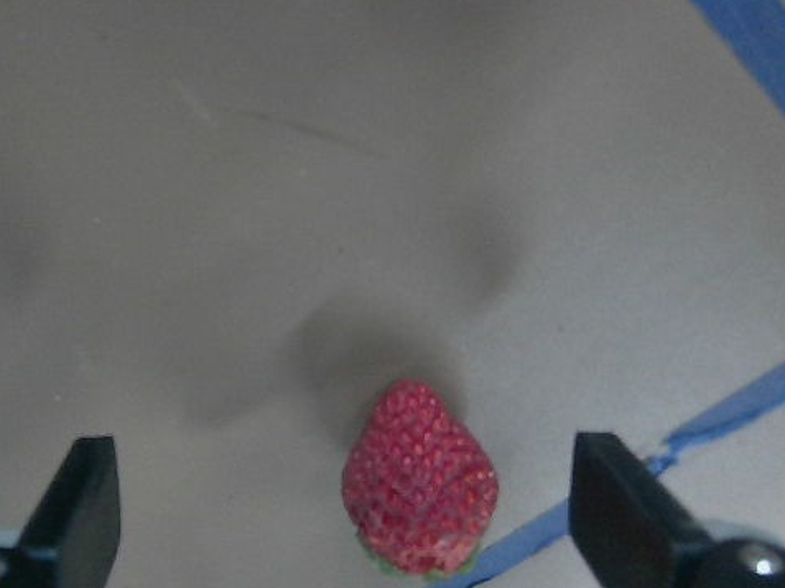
Does the strawberry at (422, 488) appear on the right-hand side relative to the gripper? (Y/N)
Y.
From where this photo was taken, how far away is the strawberry at (422, 488) (centimeters)?
15.0
